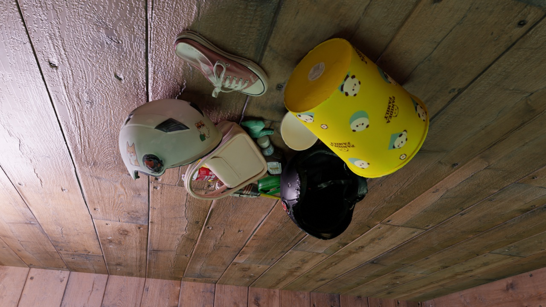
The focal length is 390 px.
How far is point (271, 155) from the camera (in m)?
1.199
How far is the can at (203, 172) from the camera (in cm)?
126.9
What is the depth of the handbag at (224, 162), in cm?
110.9
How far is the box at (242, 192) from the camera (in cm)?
136.9
